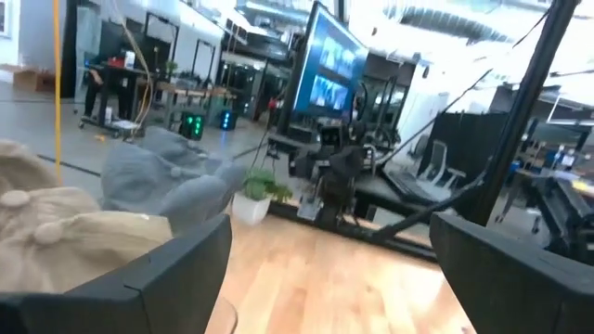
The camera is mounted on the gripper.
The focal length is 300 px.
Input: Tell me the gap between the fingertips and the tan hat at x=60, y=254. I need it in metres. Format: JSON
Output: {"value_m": 0.213}
